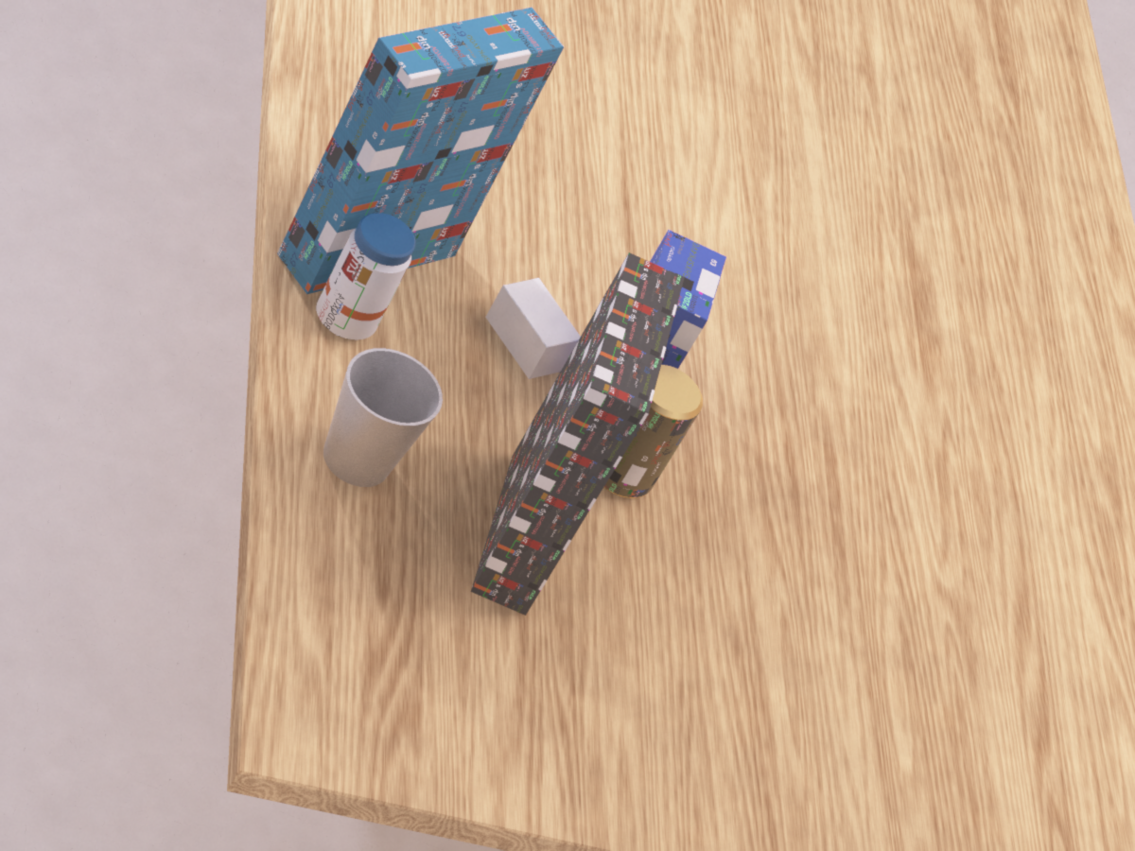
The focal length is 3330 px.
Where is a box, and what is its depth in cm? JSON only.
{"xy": [532, 327], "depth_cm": 313.2}
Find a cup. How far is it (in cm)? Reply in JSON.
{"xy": [379, 415], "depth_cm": 289.5}
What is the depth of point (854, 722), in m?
3.02
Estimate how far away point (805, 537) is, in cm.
315.5
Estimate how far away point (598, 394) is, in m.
2.76
